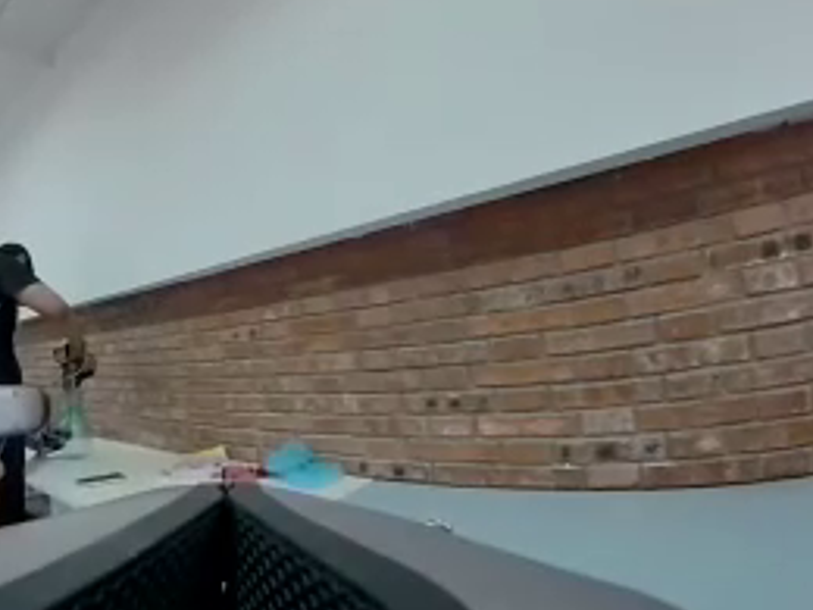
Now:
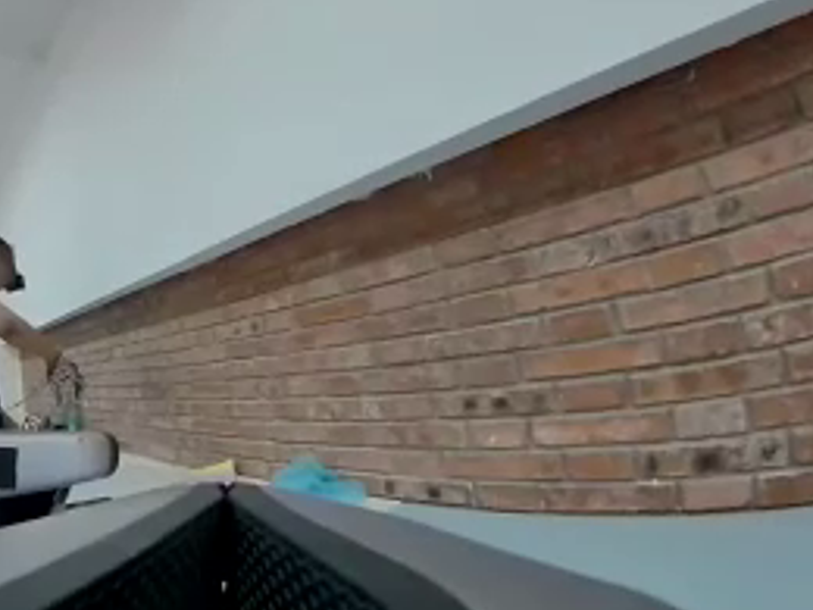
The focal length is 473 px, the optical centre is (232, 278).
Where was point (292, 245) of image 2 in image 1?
[292, 268]
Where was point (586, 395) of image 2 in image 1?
[518, 400]
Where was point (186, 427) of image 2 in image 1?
[178, 417]
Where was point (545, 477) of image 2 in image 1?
[486, 460]
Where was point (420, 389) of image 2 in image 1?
[392, 390]
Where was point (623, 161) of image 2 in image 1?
[558, 233]
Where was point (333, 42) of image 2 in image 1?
[347, 111]
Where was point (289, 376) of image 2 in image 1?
[280, 376]
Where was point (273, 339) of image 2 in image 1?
[269, 344]
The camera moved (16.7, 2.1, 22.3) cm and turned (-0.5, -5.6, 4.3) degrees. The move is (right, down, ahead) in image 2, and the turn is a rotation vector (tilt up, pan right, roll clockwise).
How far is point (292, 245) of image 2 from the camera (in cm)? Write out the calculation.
In image 1: (292, 268)
Lens distortion: small
With the camera's turn undone = (292, 268) rotated by (0.5, 5.6, -4.3) degrees = (339, 257)
Parallax in x = 339 - 292 = 47 px
Pixels from centre = 339 - 232 = 107 px
Depth = (focal length * move right - pixels from centre * move ahead) / parallax = (473 * 16.7 - 107 * 22.3) / 47 = (7899.1 - 2386.1) / 47 = 5513 / 47 = 117.3 cm
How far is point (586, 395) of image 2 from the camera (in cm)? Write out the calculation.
In image 1: (518, 400)
Lens distortion: too large to triangulate
Estimated depth ≈ 64.4 cm
